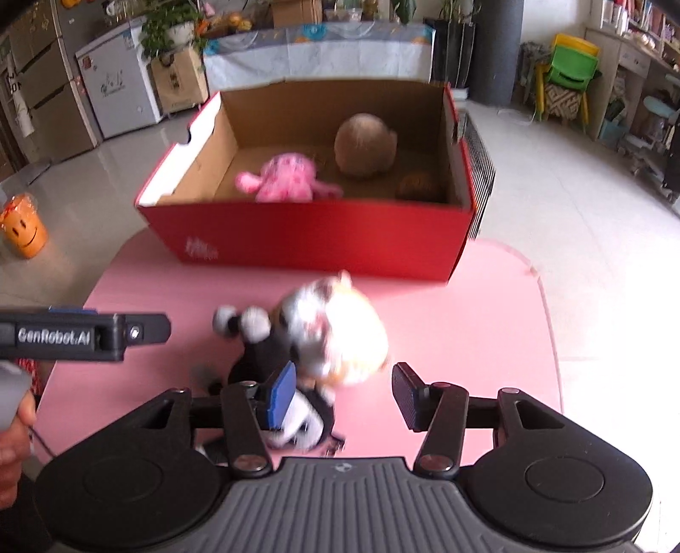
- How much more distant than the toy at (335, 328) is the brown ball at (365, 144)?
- 14.7 centimetres
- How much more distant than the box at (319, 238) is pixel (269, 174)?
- 8.3 centimetres
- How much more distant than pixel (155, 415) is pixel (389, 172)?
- 33.0 centimetres
